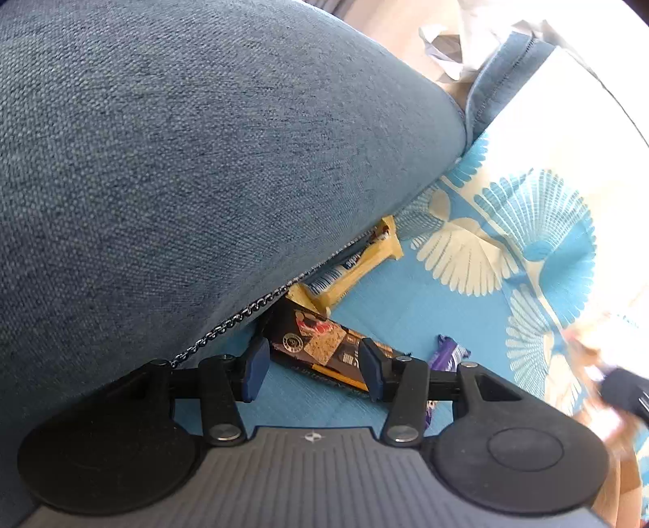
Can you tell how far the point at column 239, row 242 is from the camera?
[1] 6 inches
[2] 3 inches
2
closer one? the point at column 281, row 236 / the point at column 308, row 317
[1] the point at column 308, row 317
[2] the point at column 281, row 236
2
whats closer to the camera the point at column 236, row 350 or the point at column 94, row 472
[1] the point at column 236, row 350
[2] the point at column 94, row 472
2
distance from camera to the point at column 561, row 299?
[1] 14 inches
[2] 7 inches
1
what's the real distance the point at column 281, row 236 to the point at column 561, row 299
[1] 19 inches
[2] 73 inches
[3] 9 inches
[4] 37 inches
1
